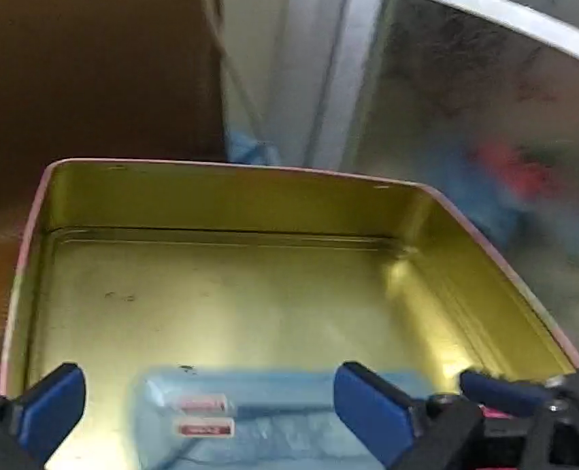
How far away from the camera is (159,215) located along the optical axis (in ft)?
1.19

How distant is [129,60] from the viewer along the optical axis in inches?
14.90

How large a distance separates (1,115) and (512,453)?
362mm

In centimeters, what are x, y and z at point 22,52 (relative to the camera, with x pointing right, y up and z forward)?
(-18.5, 13.3, 30.7)

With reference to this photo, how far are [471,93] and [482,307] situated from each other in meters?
0.22

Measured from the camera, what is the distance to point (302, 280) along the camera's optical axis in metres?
0.38

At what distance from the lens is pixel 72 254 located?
1.079 feet

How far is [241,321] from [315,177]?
12.6 centimetres

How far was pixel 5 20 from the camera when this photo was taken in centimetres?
28.7

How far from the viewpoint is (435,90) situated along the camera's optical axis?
1.606 feet

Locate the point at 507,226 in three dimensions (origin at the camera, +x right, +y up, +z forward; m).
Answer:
(0.221, 0.009, 0.477)

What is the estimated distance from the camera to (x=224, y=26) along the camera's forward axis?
1.564 feet

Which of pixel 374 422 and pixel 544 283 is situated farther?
pixel 544 283

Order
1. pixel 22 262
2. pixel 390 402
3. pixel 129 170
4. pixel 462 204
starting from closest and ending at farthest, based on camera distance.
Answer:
pixel 390 402, pixel 22 262, pixel 129 170, pixel 462 204

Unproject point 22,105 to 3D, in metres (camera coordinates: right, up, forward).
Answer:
(-0.191, 0.097, 0.325)

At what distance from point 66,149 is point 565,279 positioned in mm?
468

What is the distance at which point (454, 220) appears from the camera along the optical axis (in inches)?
15.08

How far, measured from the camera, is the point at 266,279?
36.7 centimetres

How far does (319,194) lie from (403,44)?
222mm

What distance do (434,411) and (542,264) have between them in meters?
0.42

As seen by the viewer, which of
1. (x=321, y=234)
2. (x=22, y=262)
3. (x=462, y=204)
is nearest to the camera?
(x=22, y=262)

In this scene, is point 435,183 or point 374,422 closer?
point 374,422

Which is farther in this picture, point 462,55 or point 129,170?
point 462,55
